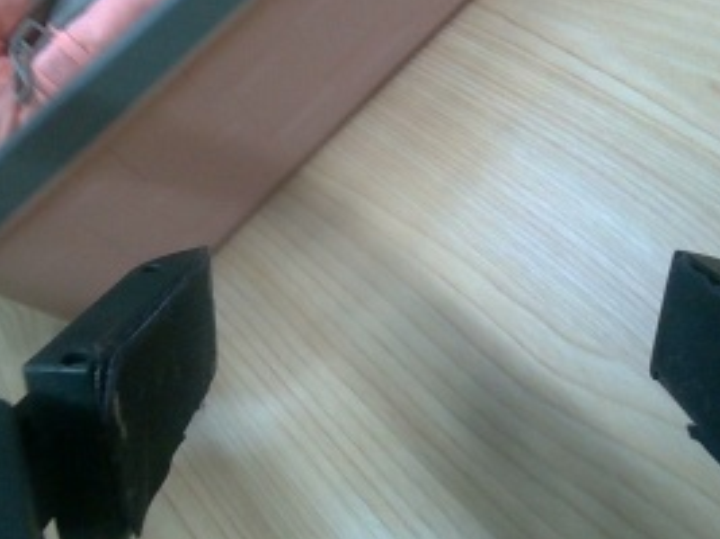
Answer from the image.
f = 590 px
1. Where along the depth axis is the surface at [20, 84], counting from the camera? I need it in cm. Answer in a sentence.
The depth of the surface at [20, 84] is 21.1 cm.
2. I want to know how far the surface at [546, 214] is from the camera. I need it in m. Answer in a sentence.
The distance from the camera to the surface at [546, 214] is 0.188 m.
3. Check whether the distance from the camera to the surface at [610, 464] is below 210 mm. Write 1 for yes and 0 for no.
1
